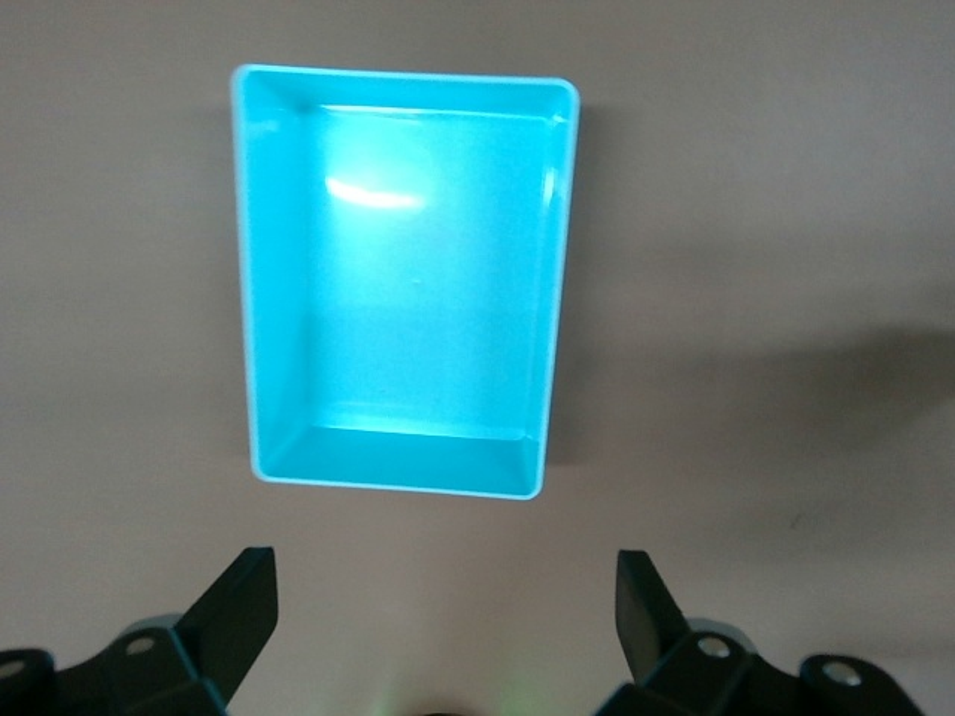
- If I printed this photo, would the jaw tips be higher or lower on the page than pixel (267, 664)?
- higher
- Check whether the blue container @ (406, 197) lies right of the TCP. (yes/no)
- no
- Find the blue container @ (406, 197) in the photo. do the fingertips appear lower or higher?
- lower
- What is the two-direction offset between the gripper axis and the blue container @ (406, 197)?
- left 0.058 metres, up 0.180 metres
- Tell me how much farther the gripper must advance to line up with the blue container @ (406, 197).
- about 0.370 metres
